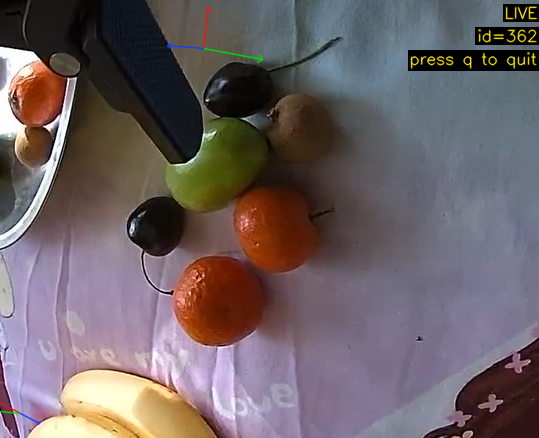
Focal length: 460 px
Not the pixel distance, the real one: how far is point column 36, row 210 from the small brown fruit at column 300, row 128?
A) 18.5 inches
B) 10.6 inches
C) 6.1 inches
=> C) 6.1 inches
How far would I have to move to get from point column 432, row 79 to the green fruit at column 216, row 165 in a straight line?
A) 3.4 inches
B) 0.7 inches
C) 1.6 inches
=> A) 3.4 inches
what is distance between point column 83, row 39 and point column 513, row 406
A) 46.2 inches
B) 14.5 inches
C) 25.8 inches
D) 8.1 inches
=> D) 8.1 inches
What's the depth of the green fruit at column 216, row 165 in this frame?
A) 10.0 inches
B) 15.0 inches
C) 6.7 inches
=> C) 6.7 inches
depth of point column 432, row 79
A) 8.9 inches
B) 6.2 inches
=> B) 6.2 inches
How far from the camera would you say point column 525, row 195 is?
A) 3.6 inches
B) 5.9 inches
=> B) 5.9 inches
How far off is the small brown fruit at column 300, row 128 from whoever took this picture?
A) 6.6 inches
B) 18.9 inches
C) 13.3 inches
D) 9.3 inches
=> A) 6.6 inches
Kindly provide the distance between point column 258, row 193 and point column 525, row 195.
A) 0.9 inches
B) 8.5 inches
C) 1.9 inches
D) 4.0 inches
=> D) 4.0 inches
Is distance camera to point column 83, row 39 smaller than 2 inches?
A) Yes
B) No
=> B) No
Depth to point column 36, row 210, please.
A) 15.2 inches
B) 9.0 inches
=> B) 9.0 inches
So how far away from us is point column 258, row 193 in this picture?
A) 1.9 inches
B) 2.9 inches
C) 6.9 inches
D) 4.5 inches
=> C) 6.9 inches
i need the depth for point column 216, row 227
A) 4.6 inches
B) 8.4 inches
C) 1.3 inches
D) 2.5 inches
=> B) 8.4 inches
